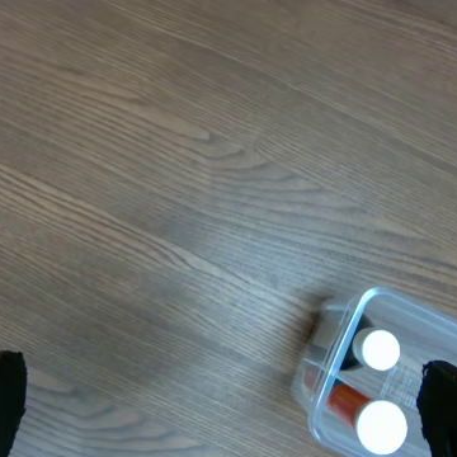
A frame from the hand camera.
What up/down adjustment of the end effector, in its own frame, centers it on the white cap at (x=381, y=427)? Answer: Down 0.168 metres
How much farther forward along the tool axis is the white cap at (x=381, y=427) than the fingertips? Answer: About 0.119 metres
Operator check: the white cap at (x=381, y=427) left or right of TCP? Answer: Right
